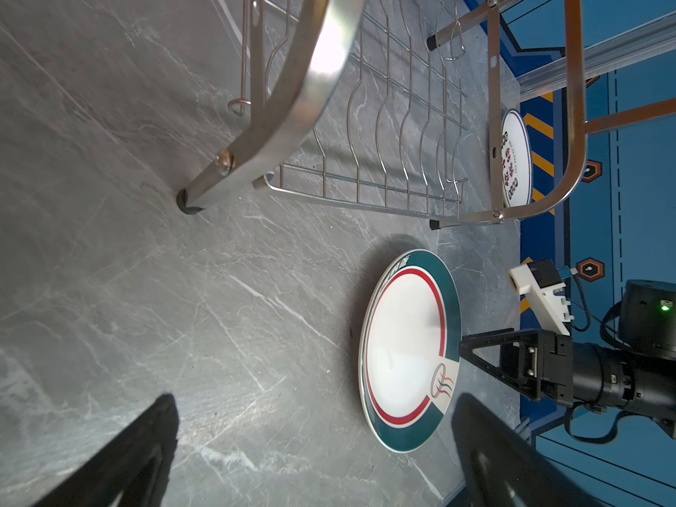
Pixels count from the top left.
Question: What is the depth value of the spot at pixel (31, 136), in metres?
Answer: 0.126 m

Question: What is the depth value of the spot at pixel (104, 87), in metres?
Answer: 0.145 m

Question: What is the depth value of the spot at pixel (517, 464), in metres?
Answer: 0.073 m

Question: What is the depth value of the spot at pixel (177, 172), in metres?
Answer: 0.171 m

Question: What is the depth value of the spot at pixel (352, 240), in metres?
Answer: 0.283 m

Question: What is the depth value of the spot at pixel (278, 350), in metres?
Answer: 0.222 m

